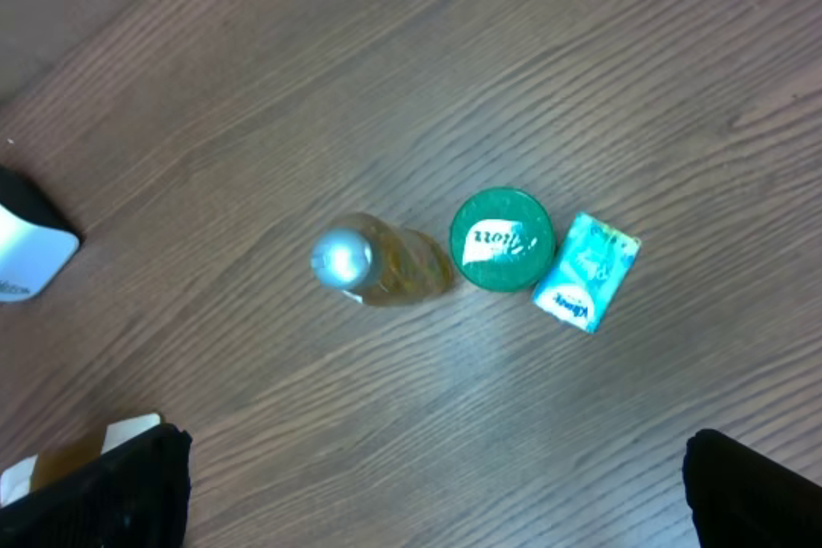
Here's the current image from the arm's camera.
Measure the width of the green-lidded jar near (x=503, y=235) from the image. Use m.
0.063m
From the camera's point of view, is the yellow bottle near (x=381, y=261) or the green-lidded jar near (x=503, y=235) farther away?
the green-lidded jar
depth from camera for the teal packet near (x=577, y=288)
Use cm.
34.7cm
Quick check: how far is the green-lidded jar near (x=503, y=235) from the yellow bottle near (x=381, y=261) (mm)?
86mm
